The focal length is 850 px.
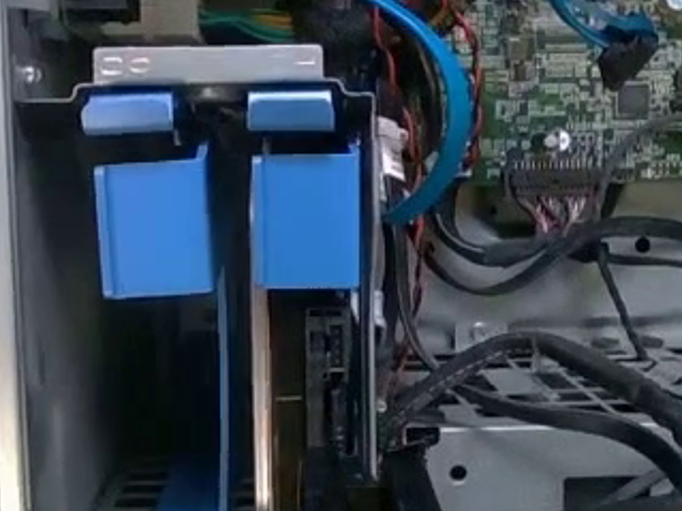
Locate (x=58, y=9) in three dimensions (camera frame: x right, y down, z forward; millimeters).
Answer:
(-58, -51, 170)

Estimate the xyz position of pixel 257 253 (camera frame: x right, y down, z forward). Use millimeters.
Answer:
(-16, 0, 163)

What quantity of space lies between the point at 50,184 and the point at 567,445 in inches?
5.93

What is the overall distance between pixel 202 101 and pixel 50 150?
0.034m

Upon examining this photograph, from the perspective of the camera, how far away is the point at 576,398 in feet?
0.794

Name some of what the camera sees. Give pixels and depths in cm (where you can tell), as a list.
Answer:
- blue cable (435, 45)
- disk (326, 388): 17.3 cm

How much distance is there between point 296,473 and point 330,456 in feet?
0.057

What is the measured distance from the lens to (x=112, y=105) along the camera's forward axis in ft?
0.508

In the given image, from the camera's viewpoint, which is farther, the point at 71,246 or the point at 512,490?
the point at 512,490

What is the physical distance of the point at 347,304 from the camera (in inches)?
6.77

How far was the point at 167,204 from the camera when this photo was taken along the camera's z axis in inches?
6.36

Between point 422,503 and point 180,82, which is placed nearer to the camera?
point 422,503

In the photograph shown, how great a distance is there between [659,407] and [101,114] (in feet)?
0.551

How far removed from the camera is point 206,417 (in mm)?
307

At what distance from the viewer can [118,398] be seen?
25.6 centimetres

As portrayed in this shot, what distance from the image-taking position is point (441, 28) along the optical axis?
0.799 ft

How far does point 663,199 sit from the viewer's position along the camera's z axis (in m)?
0.319

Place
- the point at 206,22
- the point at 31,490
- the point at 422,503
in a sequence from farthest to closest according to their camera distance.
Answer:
the point at 206,22 → the point at 31,490 → the point at 422,503
